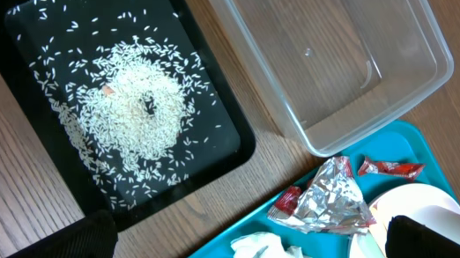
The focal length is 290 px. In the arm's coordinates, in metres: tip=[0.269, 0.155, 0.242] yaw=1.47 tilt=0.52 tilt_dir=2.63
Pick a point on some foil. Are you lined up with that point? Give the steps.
Foil: pixel (330, 211)
Going straight down, the gripper lands at: (203, 157)
Error right in the picture ≈ 0.144 m
Error up in the picture ≈ -0.062 m
Picture right, in the arm's axes = (cos(yaw), sin(yaw)) = (cos(1.47), sin(1.47)) = (0.101, 0.995)
Picture up, in the arm's axes = (-sin(yaw), cos(yaw)) = (-0.995, 0.101)
Move = error right × picture right + error up × picture up = 0.144 × (0.101, 0.995) + (-0.062) × (-0.995, 0.101) = (0.076, 0.137) m
New position = tip + move = (0.269, 0.155) + (0.076, 0.137) = (0.345, 0.292) m
Distance to move = √(0.076² + 0.137²) = 0.157 m
Lined up (within 0.02 m)? 0.157 ≥ 0.02, so no
